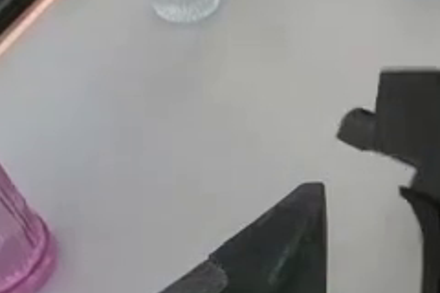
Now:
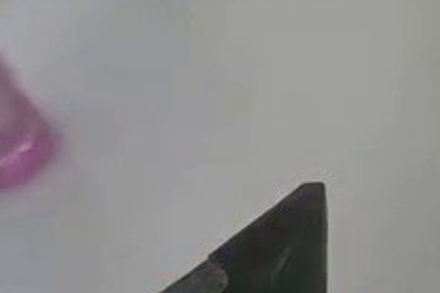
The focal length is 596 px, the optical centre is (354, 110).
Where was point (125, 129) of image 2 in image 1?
[131, 233]
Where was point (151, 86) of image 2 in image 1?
[153, 184]
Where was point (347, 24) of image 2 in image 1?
[347, 110]
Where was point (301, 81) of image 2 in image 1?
[308, 173]
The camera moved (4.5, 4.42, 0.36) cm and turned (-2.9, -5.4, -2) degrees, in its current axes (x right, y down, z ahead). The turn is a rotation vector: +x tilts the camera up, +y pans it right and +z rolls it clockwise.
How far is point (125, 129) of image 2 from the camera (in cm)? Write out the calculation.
In image 1: (131, 233)
Lens distortion: small
Without the rotation = (131, 233) rotated by (2.9, 5.4, 2) degrees = (191, 192)
Shift in x = 191 - 125 = 66 px
Pixels from centre = 191 - 354 = -163 px
Depth = (focal length · move right - pixels from centre · move ahead) / shift = (596 · 4.5 - (-163) · 0.36) / 66 = (2682 - (-58.68)) / 66 = 2740.68 / 66 = 41.5 cm
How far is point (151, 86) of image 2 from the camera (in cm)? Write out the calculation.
In image 1: (153, 184)
Lens distortion: small
Without the rotation = (153, 184) rotated by (2.9, 5.4, 2) degrees = (213, 146)
Shift in x = 213 - 151 = 62 px
Pixels from centre = 213 - 354 = -141 px
Depth = (focal length · move right - pixels from centre · move ahead) / shift = (596 · 4.5 - (-141) · 0.36) / 62 = (2682 - (-50.76)) / 62 = 2732.76 / 62 = 44.1 cm
